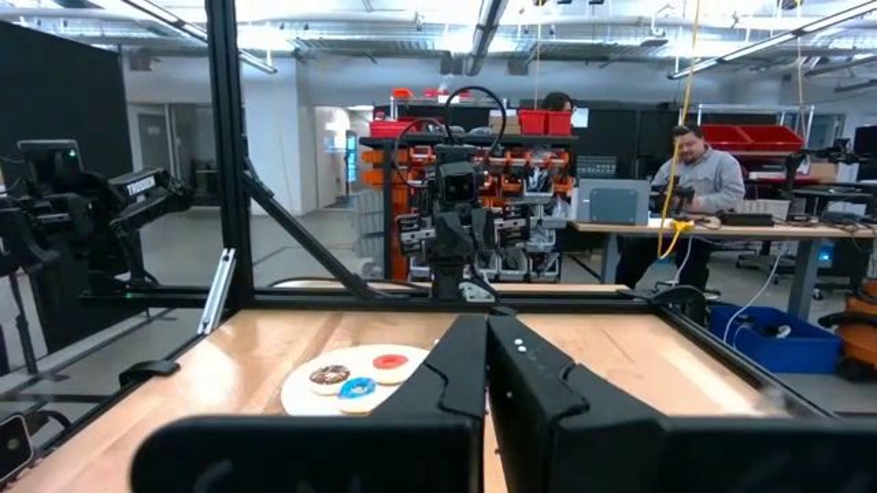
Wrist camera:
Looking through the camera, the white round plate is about 45.9 cm away.
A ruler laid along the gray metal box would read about 33.0 cm.
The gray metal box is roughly 22.3 cm across.
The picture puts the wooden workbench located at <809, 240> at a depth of 252.0 cm.
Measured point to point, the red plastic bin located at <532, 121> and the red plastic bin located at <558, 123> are 13.5 cm apart.
